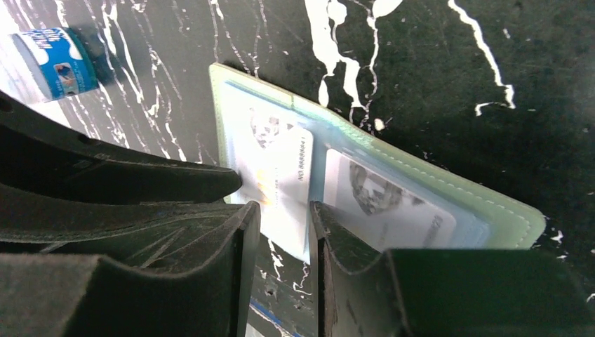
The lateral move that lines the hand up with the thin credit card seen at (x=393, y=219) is 45 millimeters right.
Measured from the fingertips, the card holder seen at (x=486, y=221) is 86 millimeters away.
